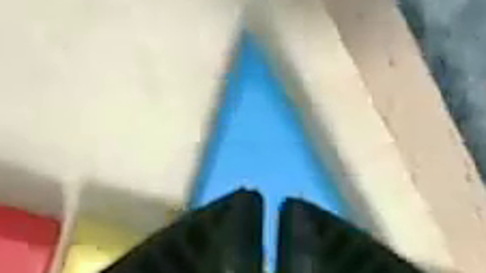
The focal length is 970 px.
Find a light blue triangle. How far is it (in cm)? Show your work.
Pixel: (263, 151)
Edge pixels: (192, 192), (305, 128)
Apparent size = √((305 - 192)² + (192 - 128)²) = 130 px
True size ≈ 2.0 cm
Depth = focal length × true size / apparent size = 970 × 2.0 / 130 = 14.9 cm
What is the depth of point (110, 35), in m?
0.14
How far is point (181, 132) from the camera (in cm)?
14.9
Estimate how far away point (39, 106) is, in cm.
14.6
